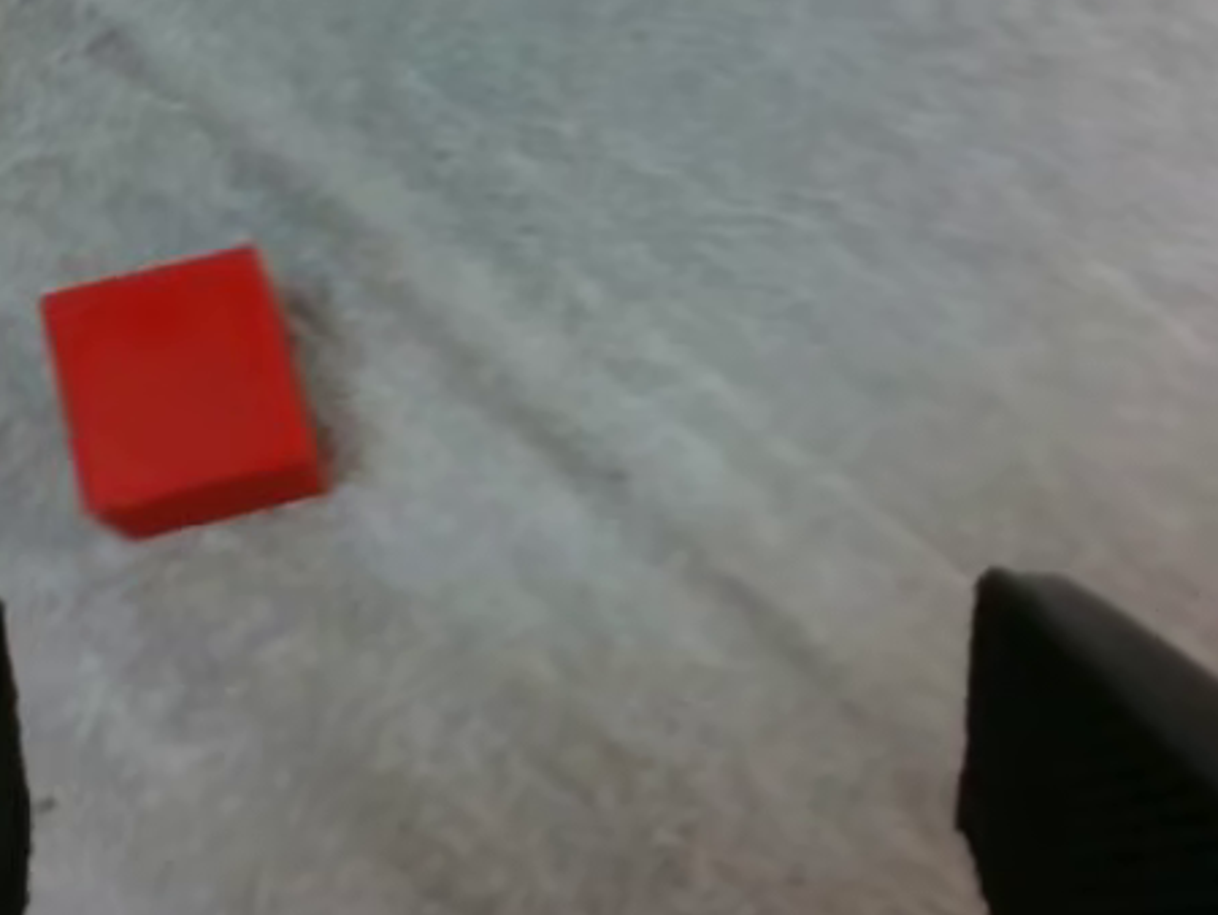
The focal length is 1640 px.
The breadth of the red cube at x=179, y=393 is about 0.044 meters.
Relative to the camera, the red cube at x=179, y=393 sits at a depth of 0.302 meters.
